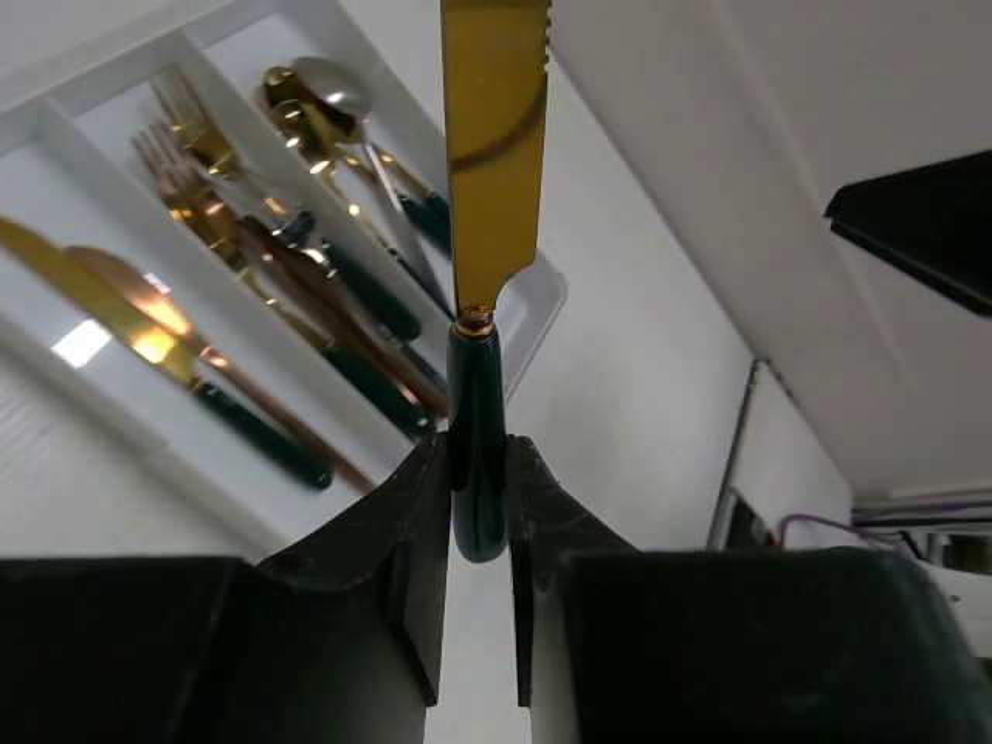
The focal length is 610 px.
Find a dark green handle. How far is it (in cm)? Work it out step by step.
Pixel: (287, 453)
Opposite edges: (194, 391), (330, 482)
Span in pixels = √((330 − 194)² + (482 − 391)²) = 164 px
Physical span ≈ 8.2 cm
Distance = focal length × physical span / span in pixels = 610 × 8.2 / 164 = 30.5 cm
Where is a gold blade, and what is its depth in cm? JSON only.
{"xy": [493, 37], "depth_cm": 8.2}
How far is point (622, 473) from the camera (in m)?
0.514
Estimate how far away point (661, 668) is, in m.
0.030
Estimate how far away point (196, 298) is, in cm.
30.1
